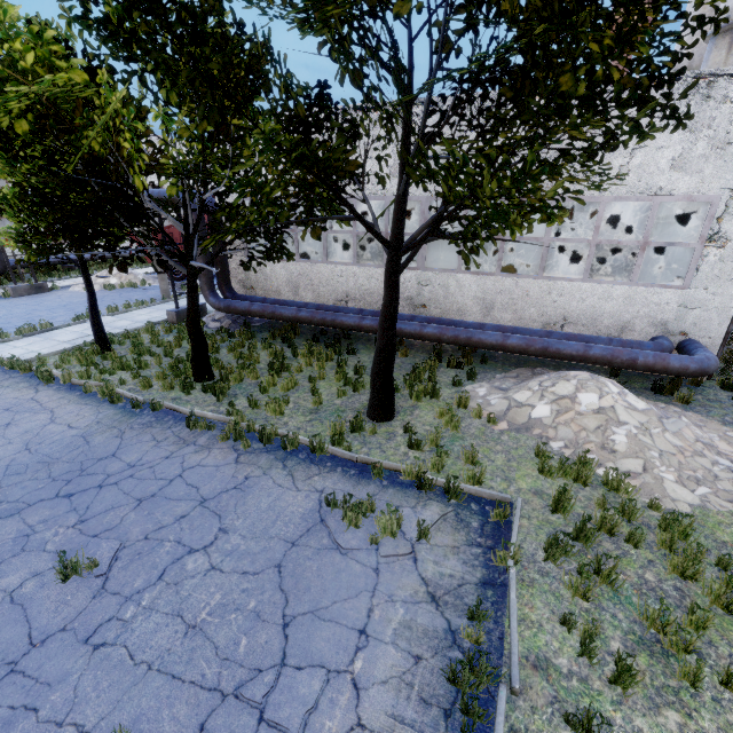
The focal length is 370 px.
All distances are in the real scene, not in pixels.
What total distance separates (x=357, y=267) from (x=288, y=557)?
36.8ft

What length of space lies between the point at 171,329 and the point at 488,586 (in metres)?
14.6

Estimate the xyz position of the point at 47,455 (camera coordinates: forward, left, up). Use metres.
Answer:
(7.58, 6.60, -1.84)

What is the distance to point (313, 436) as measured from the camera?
7523 mm

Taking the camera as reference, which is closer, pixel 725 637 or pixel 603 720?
pixel 603 720

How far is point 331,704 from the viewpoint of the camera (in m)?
3.81

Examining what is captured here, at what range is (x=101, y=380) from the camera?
1062cm

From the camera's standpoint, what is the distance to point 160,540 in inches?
224

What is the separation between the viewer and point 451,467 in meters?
7.36

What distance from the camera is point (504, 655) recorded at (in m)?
4.25

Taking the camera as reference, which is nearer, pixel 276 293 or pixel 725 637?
pixel 725 637

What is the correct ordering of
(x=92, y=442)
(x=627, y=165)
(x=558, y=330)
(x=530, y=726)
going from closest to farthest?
(x=530, y=726) → (x=92, y=442) → (x=627, y=165) → (x=558, y=330)

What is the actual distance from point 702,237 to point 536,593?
11.0 m

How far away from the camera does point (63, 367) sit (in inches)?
459

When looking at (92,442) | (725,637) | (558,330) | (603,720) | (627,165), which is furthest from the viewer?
(558,330)

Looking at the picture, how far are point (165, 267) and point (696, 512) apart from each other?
11551mm

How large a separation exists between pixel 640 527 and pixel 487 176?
5.61 meters

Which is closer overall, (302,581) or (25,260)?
(302,581)

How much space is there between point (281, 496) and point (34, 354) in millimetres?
12010

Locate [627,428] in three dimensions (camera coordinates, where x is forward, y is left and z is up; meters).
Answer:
(7.81, -5.55, -1.33)

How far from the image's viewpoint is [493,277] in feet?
41.3

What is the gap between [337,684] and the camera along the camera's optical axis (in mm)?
3980

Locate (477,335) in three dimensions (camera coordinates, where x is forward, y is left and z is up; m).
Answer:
(11.39, -3.43, 0.98)
